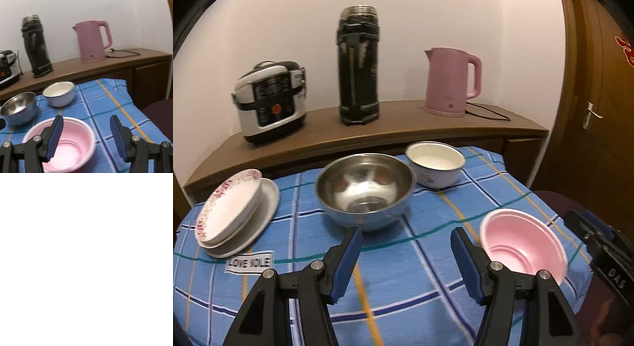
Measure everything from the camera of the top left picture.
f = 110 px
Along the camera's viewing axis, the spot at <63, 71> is 0.51 m out.
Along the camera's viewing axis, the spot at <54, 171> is 0.10 m out.
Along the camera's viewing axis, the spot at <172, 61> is 0.56 m out.
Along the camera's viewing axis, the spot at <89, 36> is 0.52 m out.
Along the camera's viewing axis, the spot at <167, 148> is 0.05 m out.
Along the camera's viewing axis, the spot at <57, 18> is 0.68 m out.
